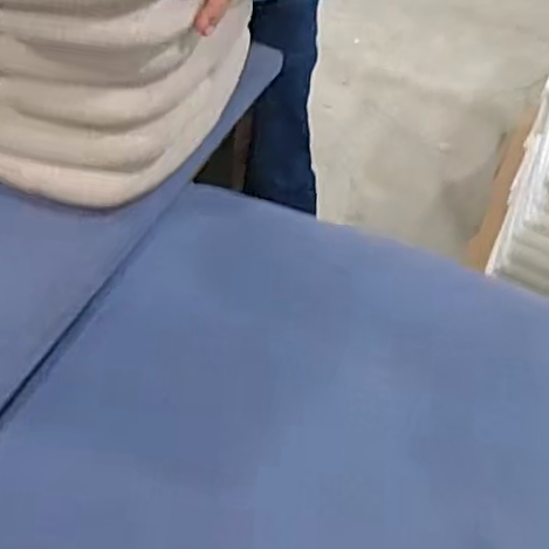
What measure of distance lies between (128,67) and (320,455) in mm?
467

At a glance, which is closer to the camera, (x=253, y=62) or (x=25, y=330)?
(x=25, y=330)

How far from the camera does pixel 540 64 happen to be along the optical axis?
268.3 cm

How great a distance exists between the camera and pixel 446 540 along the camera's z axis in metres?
0.77

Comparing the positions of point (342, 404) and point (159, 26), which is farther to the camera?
point (342, 404)

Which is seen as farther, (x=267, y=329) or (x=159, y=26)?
(x=267, y=329)

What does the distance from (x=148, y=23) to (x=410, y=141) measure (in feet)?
5.21

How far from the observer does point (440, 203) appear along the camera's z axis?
2.20 metres

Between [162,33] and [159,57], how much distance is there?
0.145ft

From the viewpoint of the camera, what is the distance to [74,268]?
0.91 m

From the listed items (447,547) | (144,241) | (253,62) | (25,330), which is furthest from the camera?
(253,62)

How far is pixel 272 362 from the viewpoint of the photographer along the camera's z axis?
892 millimetres

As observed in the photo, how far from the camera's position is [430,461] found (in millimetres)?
830

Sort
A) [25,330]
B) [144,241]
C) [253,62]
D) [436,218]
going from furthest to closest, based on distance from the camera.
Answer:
[436,218] > [253,62] > [144,241] > [25,330]

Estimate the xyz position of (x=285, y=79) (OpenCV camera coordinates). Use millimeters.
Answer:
(18, -339, 1288)

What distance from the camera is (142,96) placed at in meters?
0.85

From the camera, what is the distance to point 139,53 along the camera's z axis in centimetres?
80.0

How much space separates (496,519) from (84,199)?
22.67 inches

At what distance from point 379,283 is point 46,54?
49.2cm

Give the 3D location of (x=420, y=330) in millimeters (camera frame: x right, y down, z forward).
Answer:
(176, 65, 944)

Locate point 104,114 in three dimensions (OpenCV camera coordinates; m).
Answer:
(-0.198, -0.188, 0.862)

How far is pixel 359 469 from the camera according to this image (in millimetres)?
822

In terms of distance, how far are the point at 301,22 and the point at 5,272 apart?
0.68 metres
